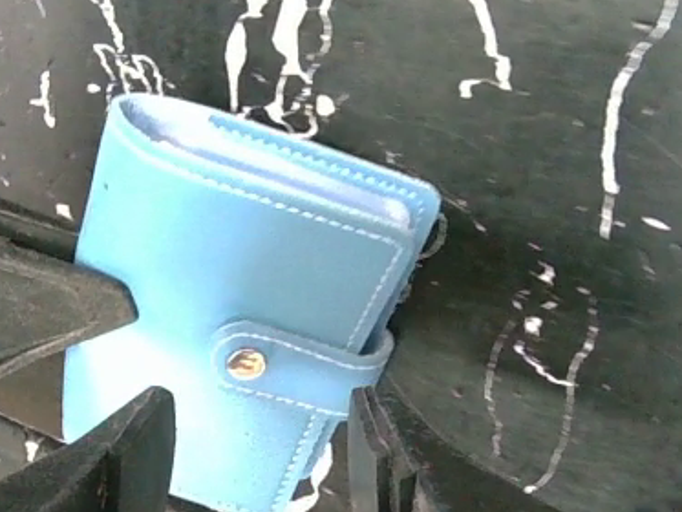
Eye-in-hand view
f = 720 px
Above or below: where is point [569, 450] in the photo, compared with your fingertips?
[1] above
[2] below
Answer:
2
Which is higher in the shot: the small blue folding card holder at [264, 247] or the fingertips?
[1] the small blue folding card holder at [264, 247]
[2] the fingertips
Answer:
1
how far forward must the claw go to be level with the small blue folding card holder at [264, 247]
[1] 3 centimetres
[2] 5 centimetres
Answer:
1
